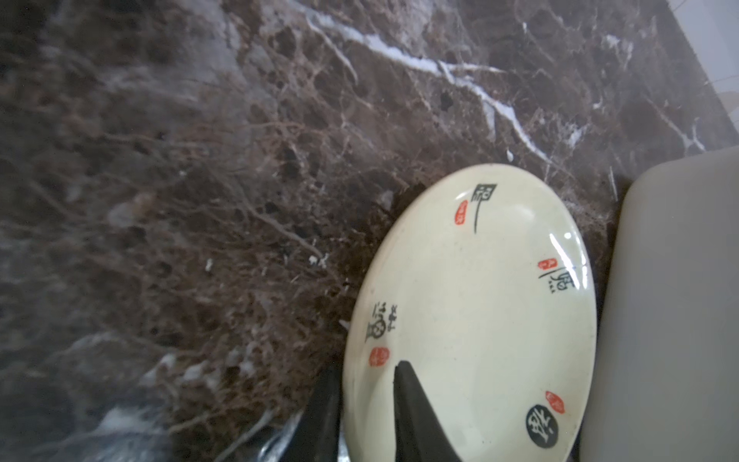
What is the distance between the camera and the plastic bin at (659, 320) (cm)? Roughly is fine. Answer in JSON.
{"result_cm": 15}
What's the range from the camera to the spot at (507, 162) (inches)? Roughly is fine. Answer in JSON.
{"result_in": 6}
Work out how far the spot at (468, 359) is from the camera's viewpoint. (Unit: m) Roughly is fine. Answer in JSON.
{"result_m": 0.12}
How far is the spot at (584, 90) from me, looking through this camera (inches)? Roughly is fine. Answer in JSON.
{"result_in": 7}
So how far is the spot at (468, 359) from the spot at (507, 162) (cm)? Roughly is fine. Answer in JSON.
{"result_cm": 10}
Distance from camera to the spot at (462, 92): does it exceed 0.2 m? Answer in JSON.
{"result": false}
